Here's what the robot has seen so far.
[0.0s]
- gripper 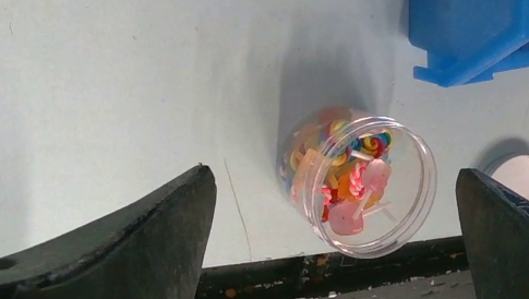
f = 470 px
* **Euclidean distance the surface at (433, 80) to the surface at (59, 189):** 22 centimetres
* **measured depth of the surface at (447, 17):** 26 centimetres
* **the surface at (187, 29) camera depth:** 27 centimetres
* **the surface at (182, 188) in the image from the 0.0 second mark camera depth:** 13 centimetres
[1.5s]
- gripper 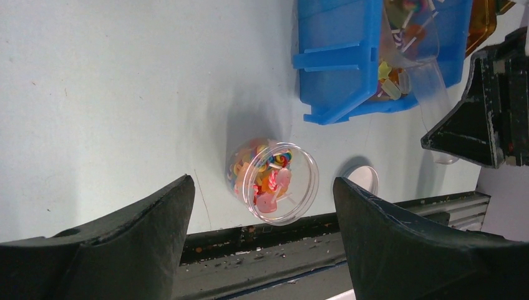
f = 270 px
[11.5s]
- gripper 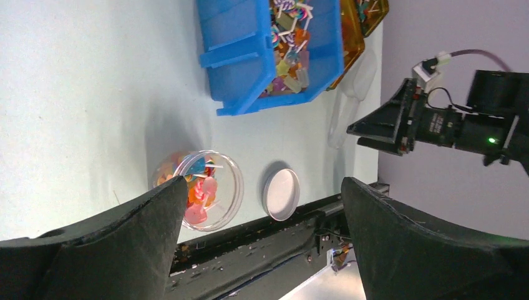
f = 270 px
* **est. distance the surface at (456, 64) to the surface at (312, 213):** 56 centimetres
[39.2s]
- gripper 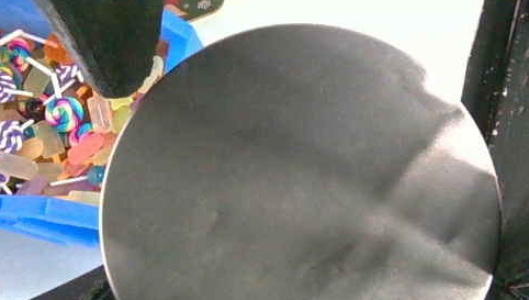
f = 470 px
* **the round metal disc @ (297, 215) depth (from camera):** 9 centimetres
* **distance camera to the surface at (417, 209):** 9 centimetres
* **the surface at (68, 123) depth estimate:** 35 centimetres
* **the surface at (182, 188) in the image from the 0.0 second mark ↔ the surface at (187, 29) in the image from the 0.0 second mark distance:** 16 centimetres
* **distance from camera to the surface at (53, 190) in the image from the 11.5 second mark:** 23 centimetres
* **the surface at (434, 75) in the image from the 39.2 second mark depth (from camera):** 10 centimetres
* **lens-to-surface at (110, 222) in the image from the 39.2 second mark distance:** 10 centimetres
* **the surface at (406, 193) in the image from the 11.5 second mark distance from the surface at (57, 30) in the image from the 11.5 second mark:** 86 centimetres
